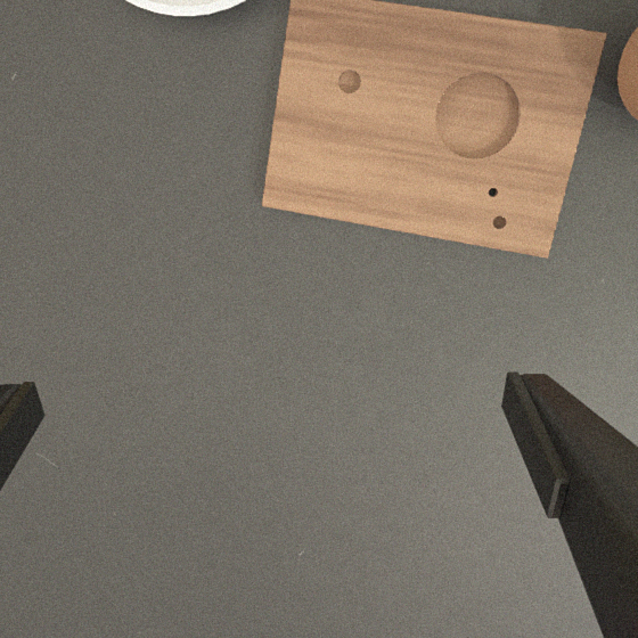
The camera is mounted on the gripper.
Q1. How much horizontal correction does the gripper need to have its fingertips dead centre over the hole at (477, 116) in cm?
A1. 8.7

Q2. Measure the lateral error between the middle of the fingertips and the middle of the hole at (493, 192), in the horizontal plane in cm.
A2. 7.1

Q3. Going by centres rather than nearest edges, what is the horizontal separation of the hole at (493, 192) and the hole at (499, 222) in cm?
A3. 1.6

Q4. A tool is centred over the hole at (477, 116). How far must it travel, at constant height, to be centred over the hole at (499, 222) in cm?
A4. 5.5

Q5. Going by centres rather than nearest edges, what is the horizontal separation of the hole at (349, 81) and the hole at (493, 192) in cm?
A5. 9.3

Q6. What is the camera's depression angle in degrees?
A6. 74

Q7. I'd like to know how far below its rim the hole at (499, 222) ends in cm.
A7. 0.5

